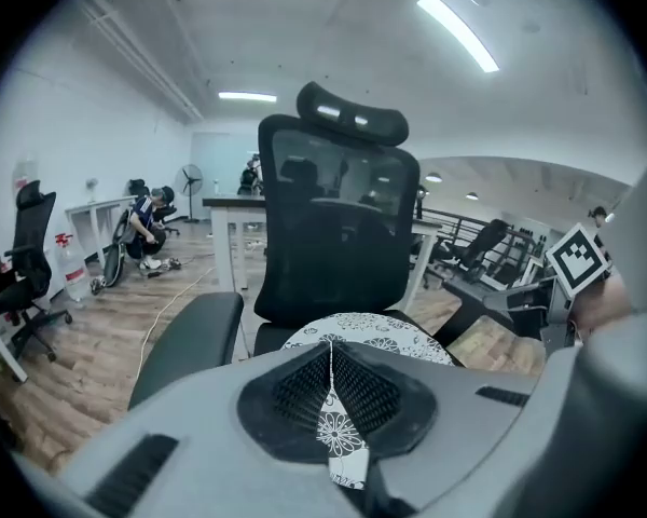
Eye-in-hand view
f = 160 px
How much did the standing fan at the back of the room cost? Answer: The photo can't tell us what the fan cost.
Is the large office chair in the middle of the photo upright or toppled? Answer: Upright
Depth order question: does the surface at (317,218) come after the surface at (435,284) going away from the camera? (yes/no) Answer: No
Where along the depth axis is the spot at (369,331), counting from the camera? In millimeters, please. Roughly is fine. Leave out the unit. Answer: 391
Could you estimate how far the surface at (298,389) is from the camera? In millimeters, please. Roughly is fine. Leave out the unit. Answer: 72
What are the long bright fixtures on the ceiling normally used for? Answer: Lighting
